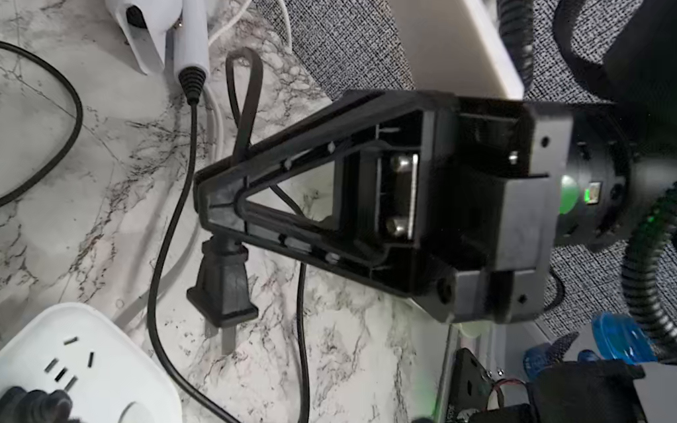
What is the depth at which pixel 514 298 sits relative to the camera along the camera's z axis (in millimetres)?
140

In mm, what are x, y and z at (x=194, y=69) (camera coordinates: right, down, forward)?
(-124, -115, 359)

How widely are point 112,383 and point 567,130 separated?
0.212m

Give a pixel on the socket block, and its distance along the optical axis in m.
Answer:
(114, 353), 0.212 m

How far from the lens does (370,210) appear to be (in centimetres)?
14.7

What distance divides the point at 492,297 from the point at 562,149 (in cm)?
4.3

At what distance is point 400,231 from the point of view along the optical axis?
0.146m

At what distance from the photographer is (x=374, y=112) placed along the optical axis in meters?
0.144

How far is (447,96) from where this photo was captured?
147 millimetres

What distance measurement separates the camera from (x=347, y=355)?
390mm

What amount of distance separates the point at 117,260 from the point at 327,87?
0.438 metres

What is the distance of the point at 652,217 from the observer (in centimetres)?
18.9

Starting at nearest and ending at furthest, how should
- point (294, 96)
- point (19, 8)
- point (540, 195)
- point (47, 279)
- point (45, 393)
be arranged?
point (540, 195)
point (45, 393)
point (47, 279)
point (19, 8)
point (294, 96)

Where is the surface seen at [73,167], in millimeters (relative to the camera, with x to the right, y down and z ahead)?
(-176, -27, 264)

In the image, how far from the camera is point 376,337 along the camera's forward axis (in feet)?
1.412

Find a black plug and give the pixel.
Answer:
[220,281]

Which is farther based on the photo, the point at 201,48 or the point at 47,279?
the point at 201,48

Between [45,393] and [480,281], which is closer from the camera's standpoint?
[480,281]

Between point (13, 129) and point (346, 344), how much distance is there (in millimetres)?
299
